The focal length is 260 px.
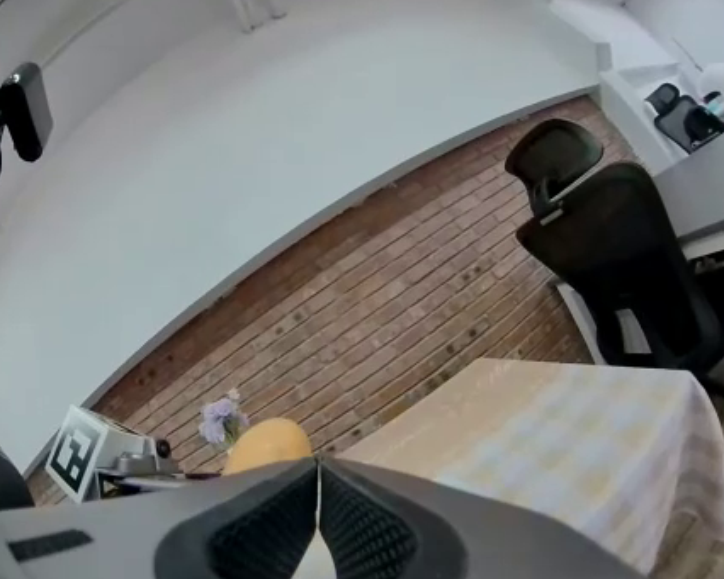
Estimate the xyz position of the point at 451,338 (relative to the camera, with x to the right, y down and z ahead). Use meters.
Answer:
(0.333, 0.175, 0.933)

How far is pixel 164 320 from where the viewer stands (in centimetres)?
74.5

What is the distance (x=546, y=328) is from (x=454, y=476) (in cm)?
89.9

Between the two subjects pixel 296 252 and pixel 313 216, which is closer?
pixel 313 216

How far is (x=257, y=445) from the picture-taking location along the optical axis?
0.487 feet

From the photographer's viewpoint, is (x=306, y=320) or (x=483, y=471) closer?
(x=483, y=471)

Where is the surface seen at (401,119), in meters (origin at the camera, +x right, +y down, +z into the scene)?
(0.177, -0.693, 0.991)

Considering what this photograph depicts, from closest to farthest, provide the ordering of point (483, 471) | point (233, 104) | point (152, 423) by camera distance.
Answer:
point (483, 471) → point (152, 423) → point (233, 104)

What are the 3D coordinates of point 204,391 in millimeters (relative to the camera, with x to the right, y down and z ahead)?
(-605, 385, 821)

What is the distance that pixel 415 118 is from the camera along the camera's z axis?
0.999 m

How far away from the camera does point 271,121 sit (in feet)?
3.130

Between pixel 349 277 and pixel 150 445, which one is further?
pixel 349 277

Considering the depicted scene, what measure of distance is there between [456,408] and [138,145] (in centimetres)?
165.3

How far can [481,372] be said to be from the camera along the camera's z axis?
656 millimetres

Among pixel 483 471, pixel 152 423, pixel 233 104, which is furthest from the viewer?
pixel 233 104

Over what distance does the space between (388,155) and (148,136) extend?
1.114 meters

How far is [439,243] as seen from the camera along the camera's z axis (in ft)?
3.335

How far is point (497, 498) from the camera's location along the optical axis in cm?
24.6

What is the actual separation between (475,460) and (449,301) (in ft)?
2.221

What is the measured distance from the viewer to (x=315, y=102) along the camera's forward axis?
3.249 feet

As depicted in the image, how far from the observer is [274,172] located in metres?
0.896

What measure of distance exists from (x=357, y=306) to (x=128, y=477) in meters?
0.847

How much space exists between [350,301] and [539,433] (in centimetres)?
71.7
